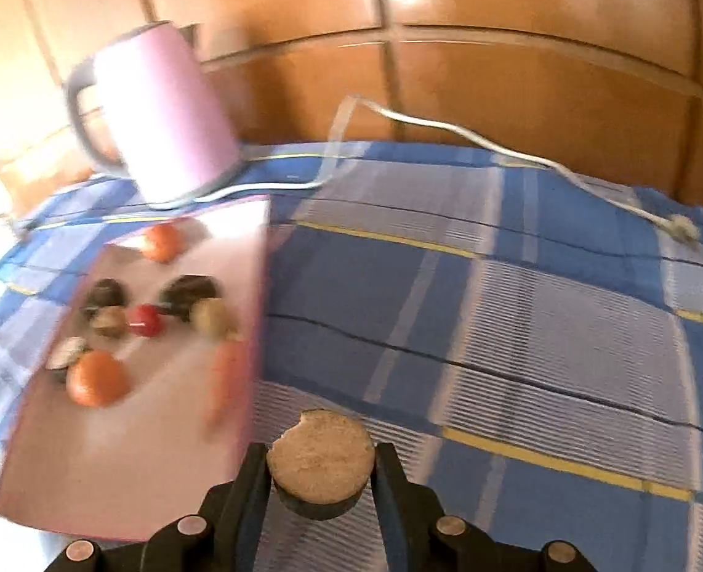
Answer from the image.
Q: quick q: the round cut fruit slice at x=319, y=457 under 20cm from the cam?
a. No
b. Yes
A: b
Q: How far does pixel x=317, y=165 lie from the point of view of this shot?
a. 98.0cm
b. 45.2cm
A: b
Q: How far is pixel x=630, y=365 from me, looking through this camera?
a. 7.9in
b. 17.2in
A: a
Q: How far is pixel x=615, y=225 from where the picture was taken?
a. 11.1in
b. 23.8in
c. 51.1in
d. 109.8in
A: a
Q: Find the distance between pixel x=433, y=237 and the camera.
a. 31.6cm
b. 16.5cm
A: a
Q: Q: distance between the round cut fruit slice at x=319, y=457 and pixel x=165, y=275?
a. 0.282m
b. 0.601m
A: a
